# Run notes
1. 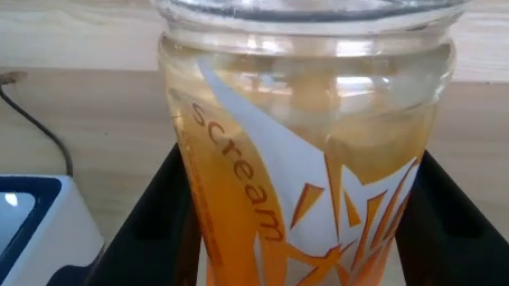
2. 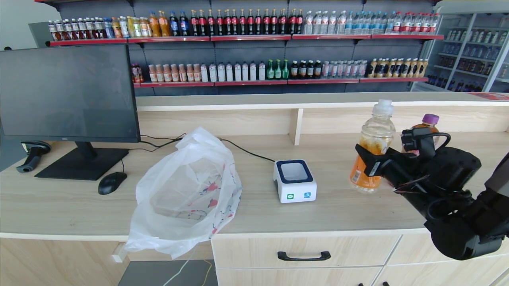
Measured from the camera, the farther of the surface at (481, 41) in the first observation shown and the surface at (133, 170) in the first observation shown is the surface at (481, 41) in the first observation shown.
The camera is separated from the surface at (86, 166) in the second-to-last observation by 31.6 cm.
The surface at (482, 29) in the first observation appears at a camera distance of 37.0 cm.
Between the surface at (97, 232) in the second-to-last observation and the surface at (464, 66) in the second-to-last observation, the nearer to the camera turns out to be the surface at (97, 232) in the second-to-last observation.
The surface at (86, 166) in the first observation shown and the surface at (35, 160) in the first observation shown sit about 4.9 cm from each other.
